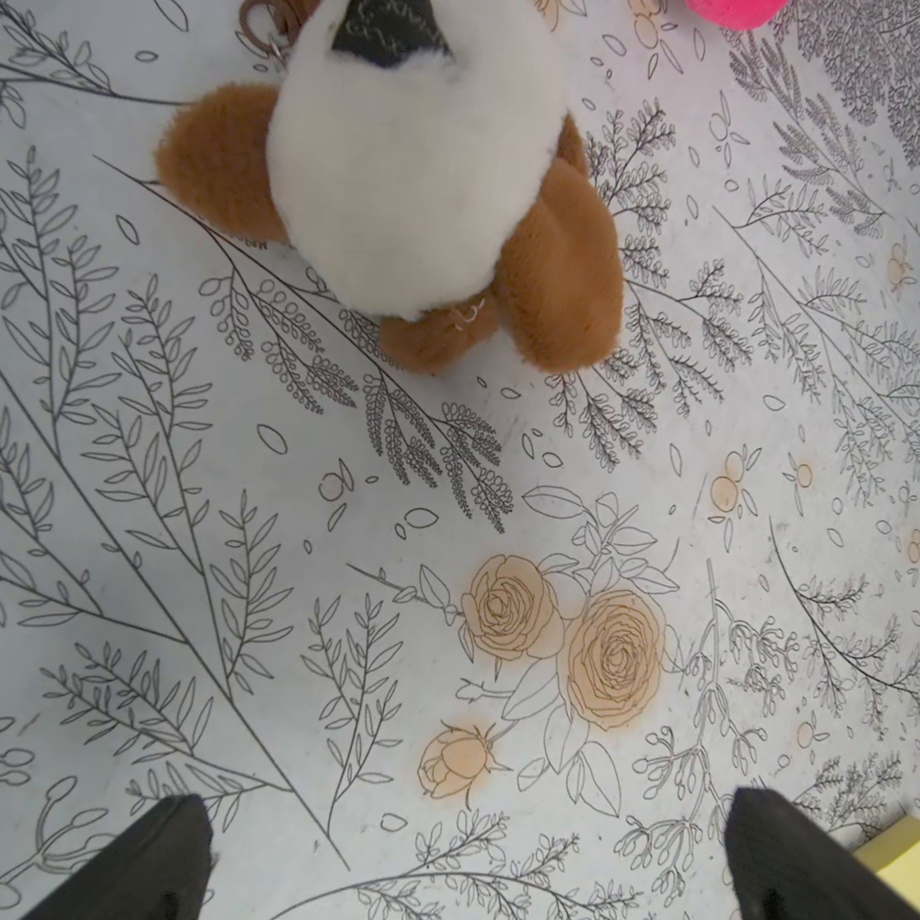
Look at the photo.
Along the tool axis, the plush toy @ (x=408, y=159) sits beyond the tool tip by 56 millimeters.
